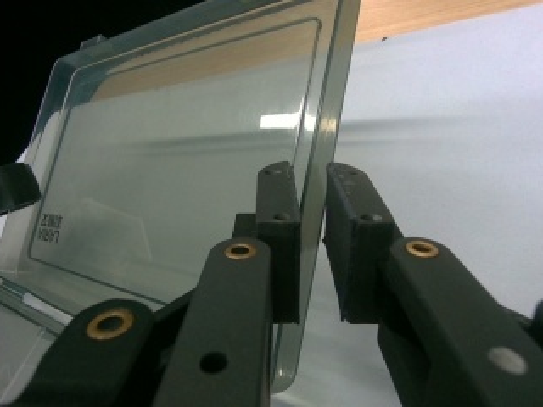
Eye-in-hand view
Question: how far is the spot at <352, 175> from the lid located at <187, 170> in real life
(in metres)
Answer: 0.090 metres

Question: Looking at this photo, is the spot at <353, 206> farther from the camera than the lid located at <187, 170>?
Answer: nope

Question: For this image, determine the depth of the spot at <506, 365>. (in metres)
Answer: 0.044 metres

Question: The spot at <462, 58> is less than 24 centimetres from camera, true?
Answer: yep

